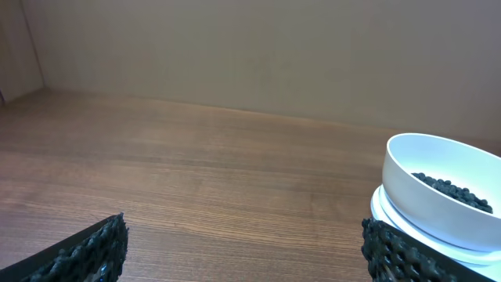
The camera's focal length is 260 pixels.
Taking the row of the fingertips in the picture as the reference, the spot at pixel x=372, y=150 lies above it.
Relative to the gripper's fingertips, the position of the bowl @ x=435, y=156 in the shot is higher.
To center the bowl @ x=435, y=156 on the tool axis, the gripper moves 26 cm to the right and 10 cm down.
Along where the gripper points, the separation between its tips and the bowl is 24 cm.
